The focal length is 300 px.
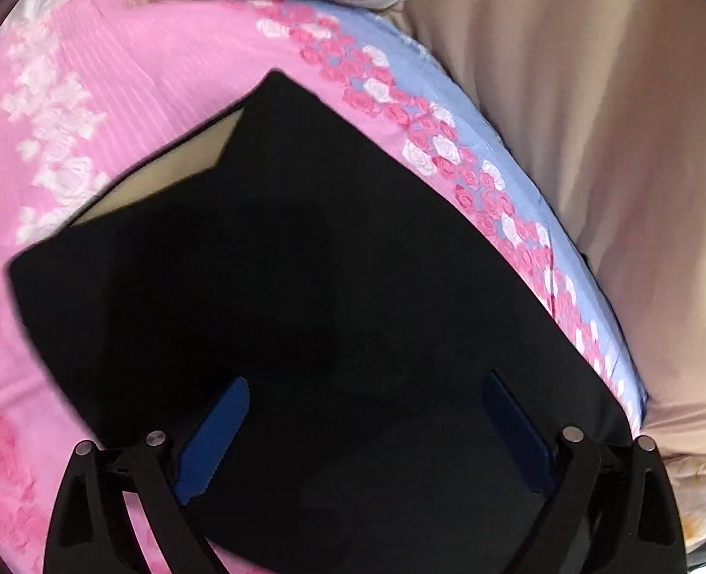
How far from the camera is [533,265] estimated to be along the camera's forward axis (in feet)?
0.902

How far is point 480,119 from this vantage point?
1.067 feet

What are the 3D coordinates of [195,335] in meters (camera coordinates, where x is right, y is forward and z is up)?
(-0.065, 0.110, -0.020)

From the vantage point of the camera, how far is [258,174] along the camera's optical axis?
14.5cm

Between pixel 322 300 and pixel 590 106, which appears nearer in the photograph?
pixel 322 300

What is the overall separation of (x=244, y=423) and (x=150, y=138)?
0.151 m

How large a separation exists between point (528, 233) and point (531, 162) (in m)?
0.122

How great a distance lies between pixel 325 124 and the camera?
180mm

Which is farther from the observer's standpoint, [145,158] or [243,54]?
[243,54]

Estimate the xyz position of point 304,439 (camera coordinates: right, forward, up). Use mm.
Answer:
(-22, 119, -67)

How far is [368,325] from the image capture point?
0.153 m

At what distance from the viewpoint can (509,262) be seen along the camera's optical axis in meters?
0.248

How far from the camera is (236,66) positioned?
0.161 meters

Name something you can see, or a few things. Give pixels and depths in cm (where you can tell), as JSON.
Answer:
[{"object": "black pants", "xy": [287, 282], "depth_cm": 13.7}, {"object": "pink rose-print bedsheet", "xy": [136, 102]}]

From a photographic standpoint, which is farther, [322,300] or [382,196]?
[382,196]

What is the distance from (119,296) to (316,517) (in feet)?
0.426

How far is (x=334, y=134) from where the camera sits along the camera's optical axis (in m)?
0.181

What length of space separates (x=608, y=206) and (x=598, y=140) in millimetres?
89
